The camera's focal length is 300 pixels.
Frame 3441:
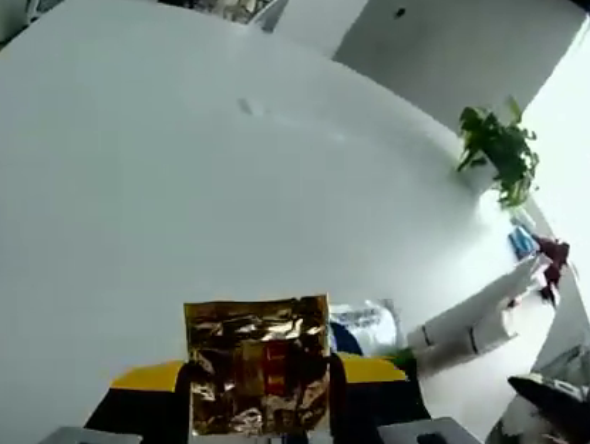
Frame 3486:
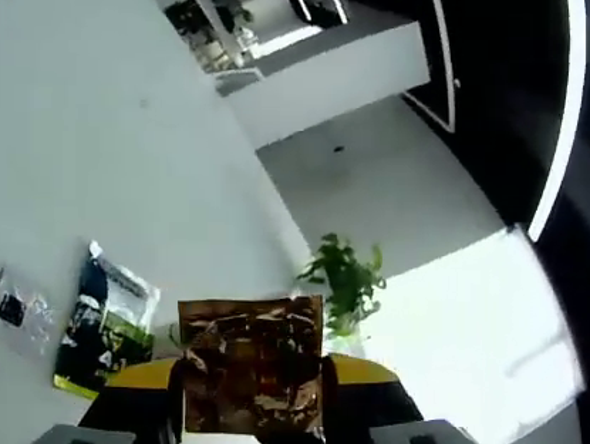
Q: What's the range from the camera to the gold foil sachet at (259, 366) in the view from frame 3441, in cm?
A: roughly 11.2 cm
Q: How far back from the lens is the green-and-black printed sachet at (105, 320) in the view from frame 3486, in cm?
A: roughly 24.7 cm
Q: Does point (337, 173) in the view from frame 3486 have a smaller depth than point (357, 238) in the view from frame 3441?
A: no
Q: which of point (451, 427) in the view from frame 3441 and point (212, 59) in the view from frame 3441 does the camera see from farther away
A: point (212, 59) in the view from frame 3441
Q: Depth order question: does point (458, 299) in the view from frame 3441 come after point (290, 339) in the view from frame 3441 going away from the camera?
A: yes
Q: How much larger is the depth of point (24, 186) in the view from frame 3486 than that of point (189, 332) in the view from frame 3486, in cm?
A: roughly 8.3 cm
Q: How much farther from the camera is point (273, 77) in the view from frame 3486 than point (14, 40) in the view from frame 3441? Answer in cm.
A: 238.1 cm
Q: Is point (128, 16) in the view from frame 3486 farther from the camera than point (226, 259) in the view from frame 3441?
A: yes
